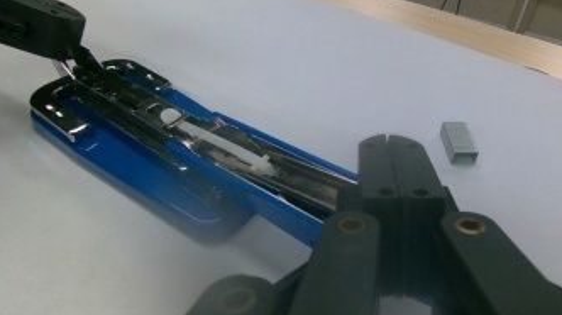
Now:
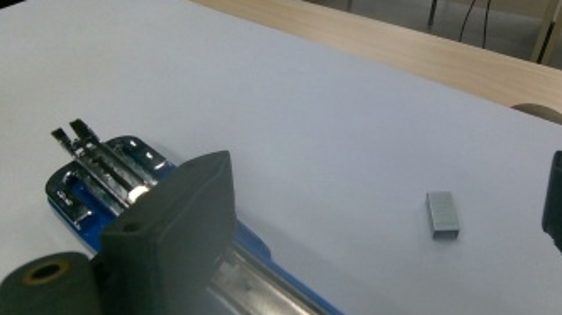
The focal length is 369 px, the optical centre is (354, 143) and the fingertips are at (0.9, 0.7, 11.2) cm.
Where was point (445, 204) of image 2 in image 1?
[462, 132]
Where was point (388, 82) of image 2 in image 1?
[387, 32]
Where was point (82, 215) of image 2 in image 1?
[76, 127]
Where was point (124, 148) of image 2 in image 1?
[120, 70]
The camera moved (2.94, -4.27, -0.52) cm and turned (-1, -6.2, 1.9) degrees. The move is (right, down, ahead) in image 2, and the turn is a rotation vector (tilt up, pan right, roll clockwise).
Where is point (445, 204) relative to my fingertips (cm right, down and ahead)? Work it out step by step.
In image 1: (462, 132)
Lens distortion: small
Without the rotation = (462, 132) rotated by (1, 6.2, -1.9) degrees = (506, 121)
Disparity in y = 121 - 204 = -83 px
Pixels from centre = 121 - 143 = -22 px
Depth = (focal length * move down - pixels from centre * move ahead) / disparity = (369 * (-4.27) - (-22) * (-0.52)) / (-83) = (-1575.63 - 11.44) / (-83) = -1587.07 / (-83) = 19.1 cm
Right of the camera = (x - centre x) * depth / focal length = (445 - 354) * 19.1 / 369 = 4.7 cm
Down from the camera = (y - centre y) * depth / focal length = (204 - 143) * 19.1 / 369 = 3.2 cm
Offset = (right, down, depth) - fingertips = (4.7, 3.2, 19.1) - (0.9, 0.7, 11.2) = (3.8, 2.5, 7.9) cm
If I closed now, would that point be between the fingertips? no
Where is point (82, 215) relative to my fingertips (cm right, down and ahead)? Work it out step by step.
In image 1: (76, 127)
Lens distortion: small
Without the rotation = (76, 127) rotated by (1, 6.2, -1.9) degrees = (133, 130)
Disparity in y = 130 - 215 = -85 px
Pixels from centre = 130 - 143 = -13 px
Depth = (focal length * move down - pixels from centre * move ahead) / disparity = (369 * (-4.27) - (-13) * (-0.52)) / (-85) = (-1575.63 - 6.76) / (-85) = -1582.39 / (-85) = 18.6 cm
Right of the camera ~ -13.9 cm
Down from the camera ~ 3.7 cm
Offset = (right, down, depth) - fingertips = (-13.9, 3.7, 18.6) - (0.9, 0.7, 11.2) = (-14.8, 3.0, 7.4) cm
If I closed now, would that point be between the fingertips? no
